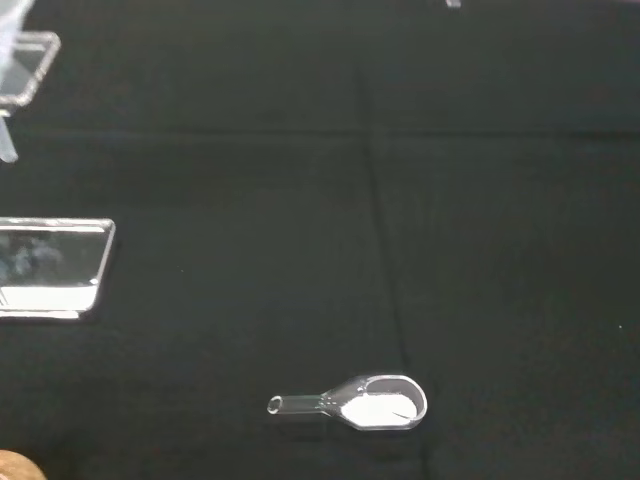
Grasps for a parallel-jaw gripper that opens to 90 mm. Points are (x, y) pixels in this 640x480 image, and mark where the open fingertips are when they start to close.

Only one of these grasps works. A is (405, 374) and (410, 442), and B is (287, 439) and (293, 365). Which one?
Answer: A

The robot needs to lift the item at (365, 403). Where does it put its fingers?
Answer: [[371, 370], [373, 445]]

